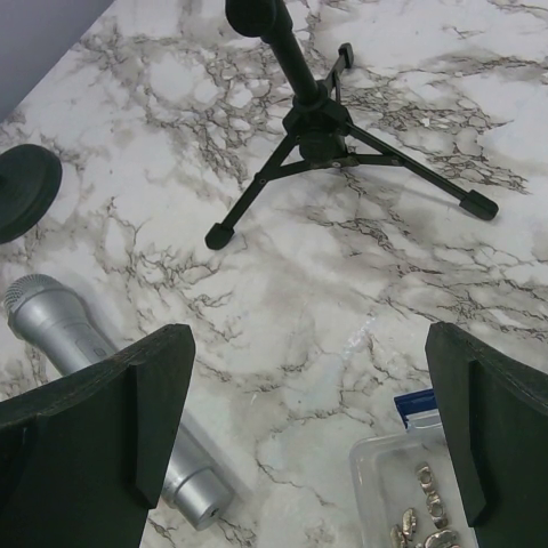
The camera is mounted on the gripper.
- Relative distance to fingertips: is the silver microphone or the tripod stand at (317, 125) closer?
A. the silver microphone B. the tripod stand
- B
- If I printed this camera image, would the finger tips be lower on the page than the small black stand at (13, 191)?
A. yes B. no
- A
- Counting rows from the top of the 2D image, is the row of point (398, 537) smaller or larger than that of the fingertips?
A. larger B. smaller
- A
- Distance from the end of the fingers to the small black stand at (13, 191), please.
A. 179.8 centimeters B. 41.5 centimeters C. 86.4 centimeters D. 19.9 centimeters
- B
